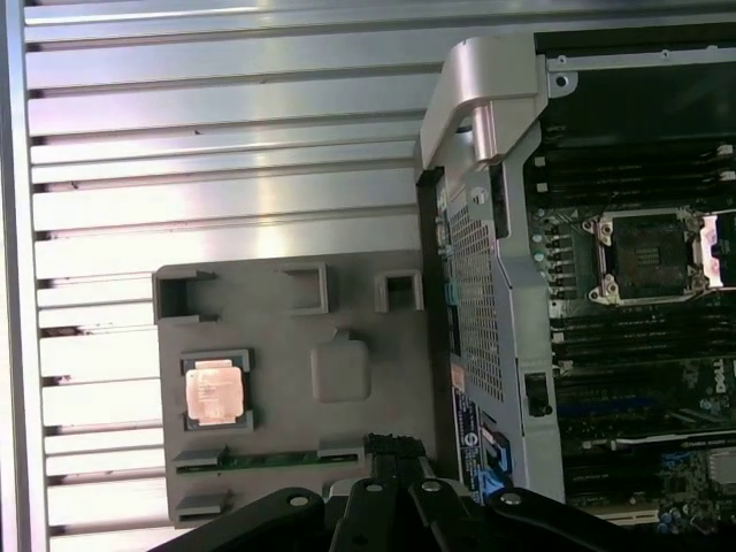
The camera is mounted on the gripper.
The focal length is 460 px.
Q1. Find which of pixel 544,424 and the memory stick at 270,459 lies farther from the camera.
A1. The farther one is the memory stick at 270,459.

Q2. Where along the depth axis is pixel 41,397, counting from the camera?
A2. 36.6 centimetres or so.

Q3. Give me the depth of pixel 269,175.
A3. Its depth is about 37.7 centimetres.

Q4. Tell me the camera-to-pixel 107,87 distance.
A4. Its depth is about 37.7 centimetres.

